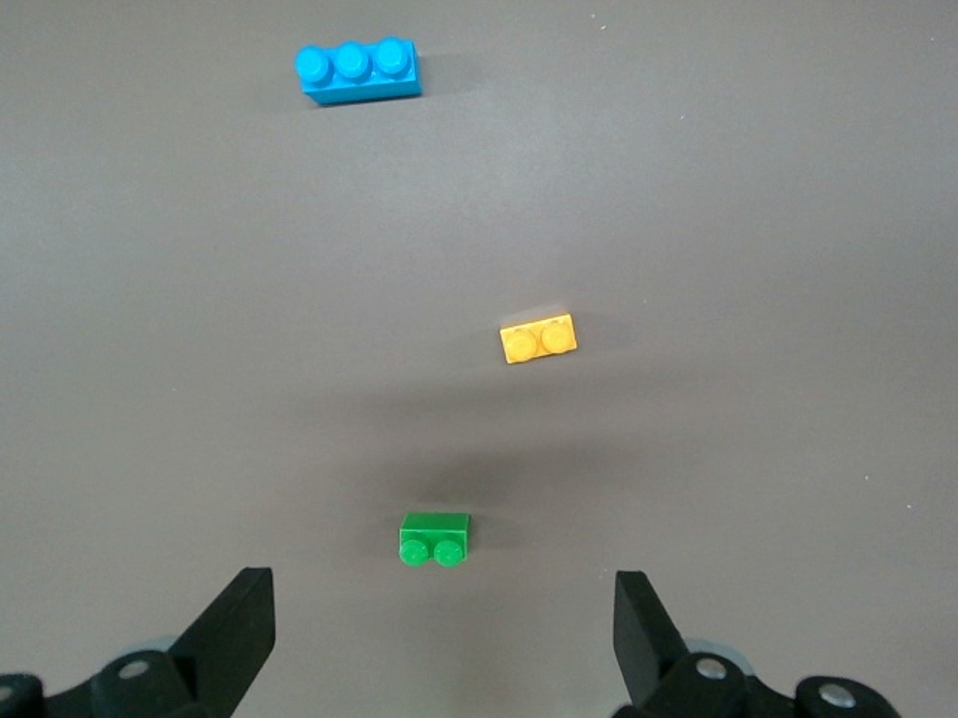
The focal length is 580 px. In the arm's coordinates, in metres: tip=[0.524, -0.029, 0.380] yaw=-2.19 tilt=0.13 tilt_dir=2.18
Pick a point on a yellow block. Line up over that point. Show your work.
Yellow block: pixel (544, 337)
Where the gripper would land: (490, 344)
Offset right in the image ≈ 0.047 m
Offset up in the image ≈ 0.013 m
Image right, in the arm's axes = (cos(yaw), sin(yaw)) = (cos(-2.19), sin(-2.19)) = (-0.580, -0.814)
Image up, in the arm's axes = (-sin(yaw), cos(yaw)) = (0.814, -0.580)
Move = offset right × image right + offset up × image up = 0.047 × (-0.580, -0.814) + 0.013 × (0.814, -0.580) = (-0.017, -0.046) m
New position = tip + move = (0.524, -0.029) + (-0.017, -0.046) = (0.507, -0.075) m
Distance to move = √((-0.017)² + (-0.046)²) = 0.049 m
Lined up to begin with (within 0.02 m)? 0.049 ≥ 0.02, so no
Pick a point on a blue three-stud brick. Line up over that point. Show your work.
Blue three-stud brick: pixel (348, 74)
Where the gripper would land: (490, 344)
Offset right in the image ≈ -0.107 m
Offset up in the image ≈ 0.226 m
Image right, in the arm's axes = (cos(yaw), sin(yaw)) = (cos(-2.19), sin(-2.19)) = (-0.580, -0.814)
Image up, in the arm's axes = (-sin(yaw), cos(yaw)) = (0.814, -0.580)
Move = offset right × image right + offset up × image up = -0.107 × (-0.580, -0.814) + 0.226 × (0.814, -0.580) = (0.246, -0.044) m
New position = tip + move = (0.524, -0.029) + (0.246, -0.044) = (0.770, -0.073) m
Distance to move = √(0.246² + (-0.044)²) = 0.250 m
Lined up to begin with (within 0.02 m)? 0.250 ≥ 0.02, so no
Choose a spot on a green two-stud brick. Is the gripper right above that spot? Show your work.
Green two-stud brick: pixel (437, 537)
Where the gripper would land: (490, 344)
Offset right in the image ≈ -0.051 m
Offset up in the image ≈ -0.174 m
Image right, in the arm's axes = (cos(yaw), sin(yaw)) = (cos(-2.19), sin(-2.19)) = (-0.580, -0.814)
Image up, in the arm's axes = (-sin(yaw), cos(yaw)) = (0.814, -0.580)
Move = offset right × image right + offset up × image up = -0.051 × (-0.580, -0.814) + (-0.174) × (0.814, -0.580) = (-0.112, 0.142) m
New position = tip + move = (0.524, -0.029) + (-0.112, 0.142) = (0.412, 0.113) m
Distance to move = √((-0.112)² + 0.142²) = 0.181 m
Lined up (within 0.02 m)? 0.181 ≥ 0.02, so no
